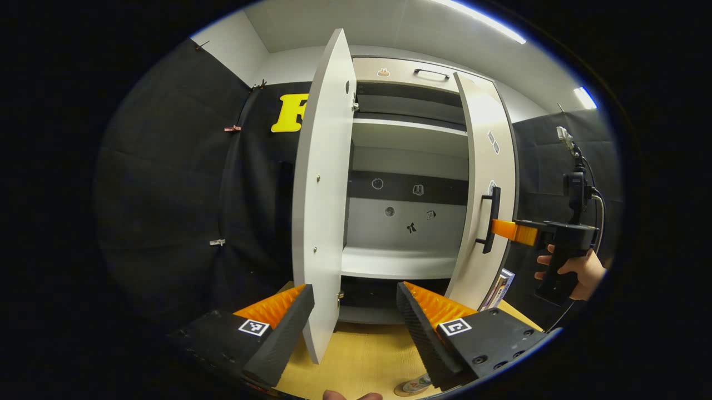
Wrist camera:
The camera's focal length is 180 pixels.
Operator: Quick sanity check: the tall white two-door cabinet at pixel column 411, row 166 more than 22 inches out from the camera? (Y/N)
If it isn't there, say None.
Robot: Y.
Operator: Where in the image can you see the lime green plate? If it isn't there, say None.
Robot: None
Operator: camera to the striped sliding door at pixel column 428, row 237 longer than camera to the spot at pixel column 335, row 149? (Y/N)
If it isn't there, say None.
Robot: None
